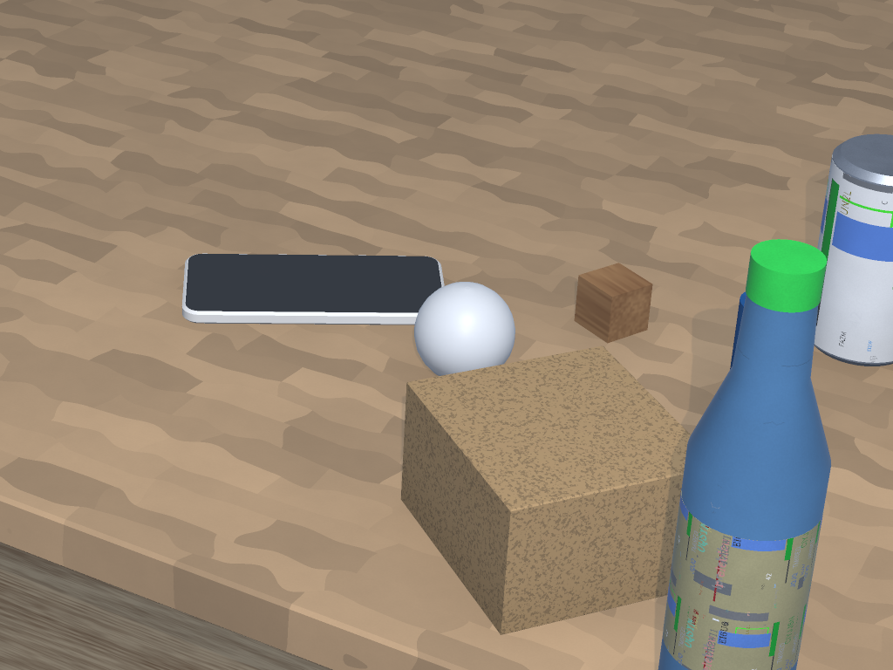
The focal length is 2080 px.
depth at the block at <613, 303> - 1.21 meters.
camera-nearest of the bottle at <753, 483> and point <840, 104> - The bottle at <753, 483>.
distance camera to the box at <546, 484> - 0.96 meters.
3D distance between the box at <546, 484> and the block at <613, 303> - 0.27 meters.
